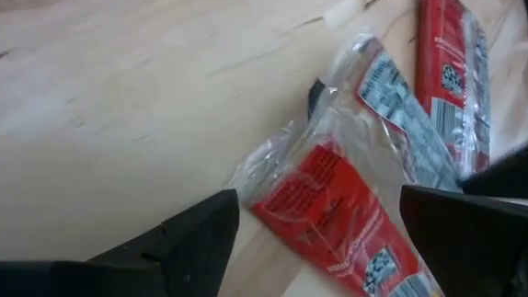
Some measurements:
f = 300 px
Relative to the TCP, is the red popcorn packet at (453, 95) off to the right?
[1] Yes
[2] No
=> 1
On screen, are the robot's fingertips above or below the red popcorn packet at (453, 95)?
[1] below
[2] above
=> 1
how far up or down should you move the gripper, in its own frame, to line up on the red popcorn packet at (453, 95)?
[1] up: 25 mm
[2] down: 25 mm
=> 1
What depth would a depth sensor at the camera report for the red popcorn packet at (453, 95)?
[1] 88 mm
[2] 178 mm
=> 2
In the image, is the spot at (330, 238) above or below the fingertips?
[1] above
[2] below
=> 2
